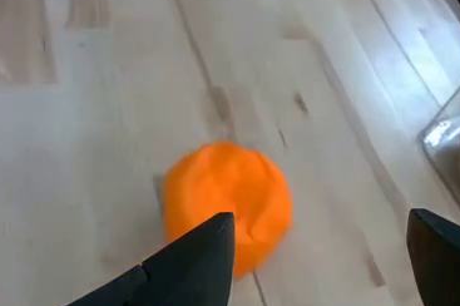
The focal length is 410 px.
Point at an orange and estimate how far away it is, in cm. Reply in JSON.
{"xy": [224, 178], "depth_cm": 21.7}
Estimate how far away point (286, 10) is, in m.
0.385
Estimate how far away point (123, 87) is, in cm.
28.6
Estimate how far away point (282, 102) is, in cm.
32.8
